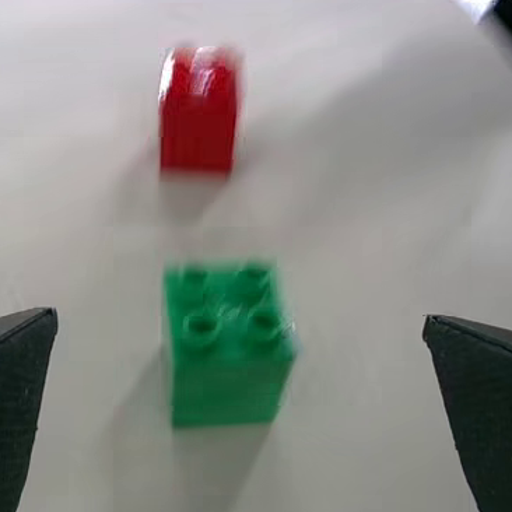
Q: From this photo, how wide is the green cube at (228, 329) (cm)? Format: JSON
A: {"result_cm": 3.6}
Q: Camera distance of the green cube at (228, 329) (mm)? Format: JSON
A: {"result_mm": 160}
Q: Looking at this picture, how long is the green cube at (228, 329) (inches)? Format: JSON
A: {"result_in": 2.0}
